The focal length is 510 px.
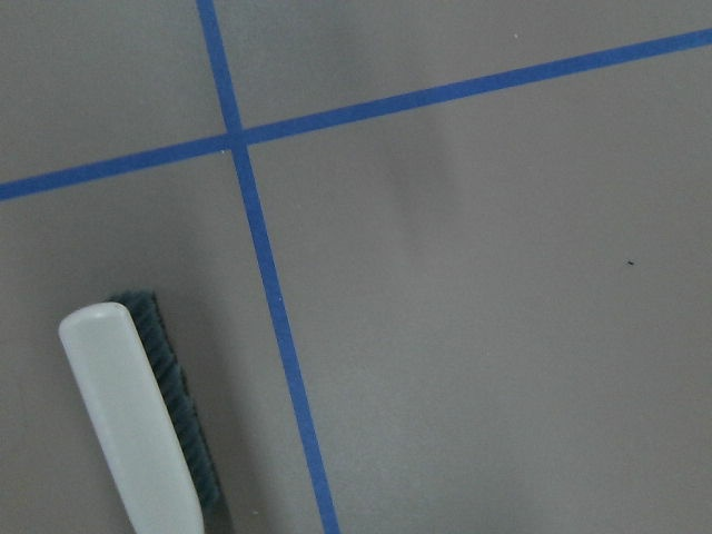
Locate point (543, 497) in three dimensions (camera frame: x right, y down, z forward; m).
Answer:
(0.125, 0.156, 0.344)

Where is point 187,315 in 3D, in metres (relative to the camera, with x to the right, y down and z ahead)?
(-0.107, 0.032, 0.325)

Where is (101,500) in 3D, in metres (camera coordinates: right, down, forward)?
(-0.163, 0.150, 0.328)

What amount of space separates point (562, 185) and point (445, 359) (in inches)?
5.36

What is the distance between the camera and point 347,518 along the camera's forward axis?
13.28 inches

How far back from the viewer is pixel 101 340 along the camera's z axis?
26.9cm

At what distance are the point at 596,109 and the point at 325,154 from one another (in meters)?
0.18

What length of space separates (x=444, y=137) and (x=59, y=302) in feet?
0.86

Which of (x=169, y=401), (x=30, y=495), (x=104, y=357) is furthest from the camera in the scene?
(x=30, y=495)

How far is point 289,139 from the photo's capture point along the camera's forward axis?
32.2 centimetres

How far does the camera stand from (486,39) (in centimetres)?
32.5

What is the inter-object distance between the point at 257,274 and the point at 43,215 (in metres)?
0.14

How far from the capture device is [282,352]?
329mm

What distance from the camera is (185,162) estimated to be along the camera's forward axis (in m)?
0.32

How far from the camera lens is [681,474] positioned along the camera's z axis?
0.35 m

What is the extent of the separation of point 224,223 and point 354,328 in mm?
106

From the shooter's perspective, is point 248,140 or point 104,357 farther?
point 248,140

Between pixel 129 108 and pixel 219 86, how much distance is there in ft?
0.19

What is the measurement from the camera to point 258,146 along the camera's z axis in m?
0.32

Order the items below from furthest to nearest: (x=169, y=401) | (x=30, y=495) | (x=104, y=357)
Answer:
(x=30, y=495), (x=169, y=401), (x=104, y=357)

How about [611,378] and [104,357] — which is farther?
[611,378]

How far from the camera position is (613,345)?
13.41 inches

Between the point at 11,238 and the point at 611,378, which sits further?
the point at 611,378
